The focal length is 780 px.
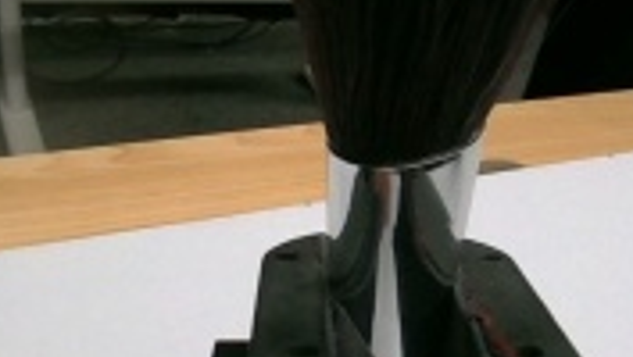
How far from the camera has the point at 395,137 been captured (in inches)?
3.04

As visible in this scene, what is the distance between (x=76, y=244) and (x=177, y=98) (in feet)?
5.076

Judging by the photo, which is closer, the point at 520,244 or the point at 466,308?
the point at 466,308

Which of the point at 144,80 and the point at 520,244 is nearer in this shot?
the point at 520,244

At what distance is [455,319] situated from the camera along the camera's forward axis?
0.087 meters

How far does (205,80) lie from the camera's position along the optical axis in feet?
6.388

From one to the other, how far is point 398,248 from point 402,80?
2.0cm

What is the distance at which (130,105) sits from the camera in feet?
5.858

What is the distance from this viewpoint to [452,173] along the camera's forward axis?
81 millimetres

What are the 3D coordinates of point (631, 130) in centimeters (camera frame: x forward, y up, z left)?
(54.5, 3.2, -21.7)

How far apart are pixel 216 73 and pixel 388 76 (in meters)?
1.941

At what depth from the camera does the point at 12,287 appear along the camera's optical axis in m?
0.301

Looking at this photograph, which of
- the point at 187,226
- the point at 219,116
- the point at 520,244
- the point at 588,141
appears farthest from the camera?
the point at 219,116

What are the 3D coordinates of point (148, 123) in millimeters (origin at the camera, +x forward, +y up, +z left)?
(1735, 119, 371)

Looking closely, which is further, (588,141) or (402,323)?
(588,141)

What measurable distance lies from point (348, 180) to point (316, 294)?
1.5cm

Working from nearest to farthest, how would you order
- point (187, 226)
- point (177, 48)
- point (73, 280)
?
point (73, 280), point (187, 226), point (177, 48)

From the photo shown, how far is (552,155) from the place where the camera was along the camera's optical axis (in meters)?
0.496

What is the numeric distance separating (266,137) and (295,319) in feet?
1.248

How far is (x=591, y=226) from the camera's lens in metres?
0.405

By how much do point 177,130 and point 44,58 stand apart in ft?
1.383

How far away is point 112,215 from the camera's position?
379 millimetres

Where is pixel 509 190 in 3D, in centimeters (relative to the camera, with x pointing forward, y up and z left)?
(42.0, -0.7, -10.3)
